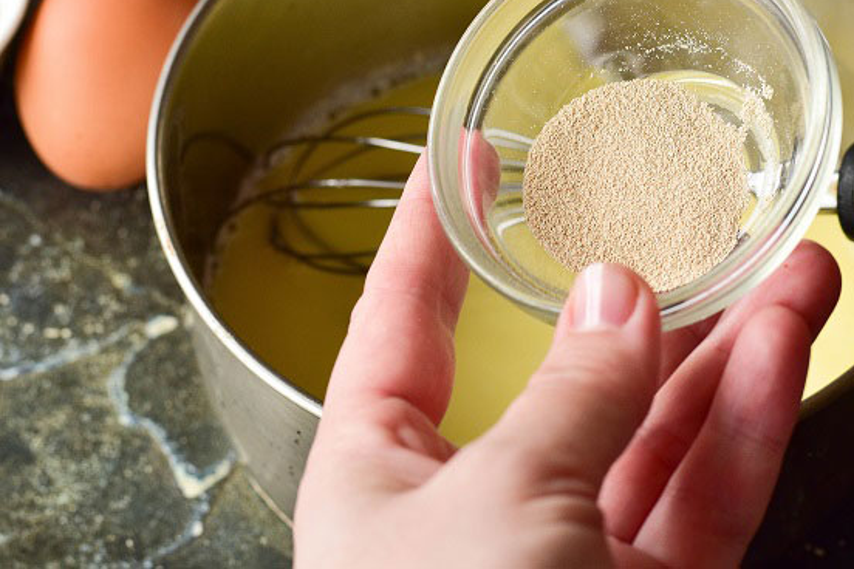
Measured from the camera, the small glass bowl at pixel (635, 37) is 373 mm away.
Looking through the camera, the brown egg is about 408 mm away.
